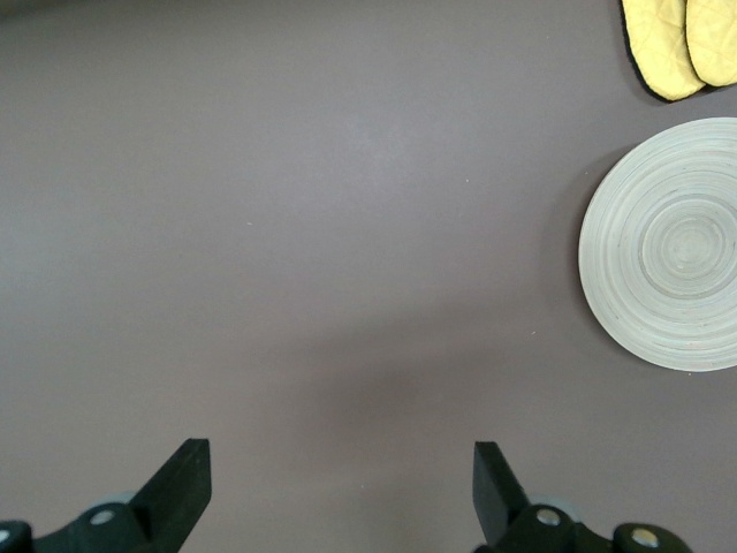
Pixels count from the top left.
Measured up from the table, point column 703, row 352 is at 1.9 cm.
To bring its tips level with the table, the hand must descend 41.6 cm.
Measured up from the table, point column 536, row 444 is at 0.0 cm.
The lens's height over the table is 57.0 cm.
